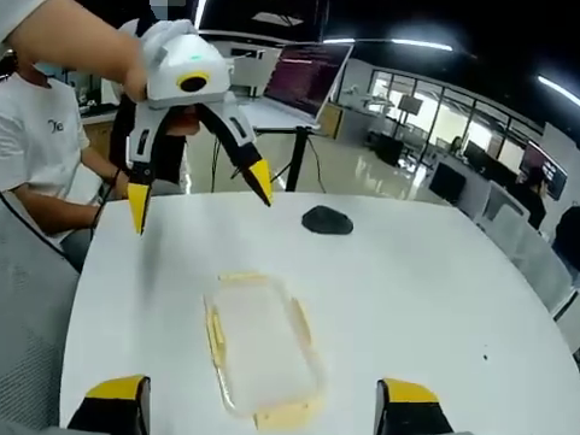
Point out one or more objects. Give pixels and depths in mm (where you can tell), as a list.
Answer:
- seated person [34, 130]
- container [259, 347]: 250 mm

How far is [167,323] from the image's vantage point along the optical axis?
246 millimetres

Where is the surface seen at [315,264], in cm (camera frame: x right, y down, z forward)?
(4.1, 7.3, 39.6)

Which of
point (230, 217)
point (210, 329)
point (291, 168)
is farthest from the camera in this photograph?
point (291, 168)

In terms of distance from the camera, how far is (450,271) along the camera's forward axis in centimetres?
48.0

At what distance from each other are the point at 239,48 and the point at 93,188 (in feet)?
17.887

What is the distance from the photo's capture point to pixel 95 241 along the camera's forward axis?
325mm

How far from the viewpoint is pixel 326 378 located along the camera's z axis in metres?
0.234

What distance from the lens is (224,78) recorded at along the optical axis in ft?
0.664

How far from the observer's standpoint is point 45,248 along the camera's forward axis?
0.722 ft

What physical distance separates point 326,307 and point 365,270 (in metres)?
0.125

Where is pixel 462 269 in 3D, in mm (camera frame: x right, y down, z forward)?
(422, 105, 504)

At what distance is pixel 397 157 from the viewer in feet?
13.871

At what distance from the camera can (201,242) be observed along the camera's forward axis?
38.0 centimetres

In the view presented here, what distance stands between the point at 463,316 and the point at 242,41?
19.702 feet

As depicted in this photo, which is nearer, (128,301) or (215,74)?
(215,74)

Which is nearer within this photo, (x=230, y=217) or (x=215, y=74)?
(x=215, y=74)

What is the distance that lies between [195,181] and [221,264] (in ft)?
6.510
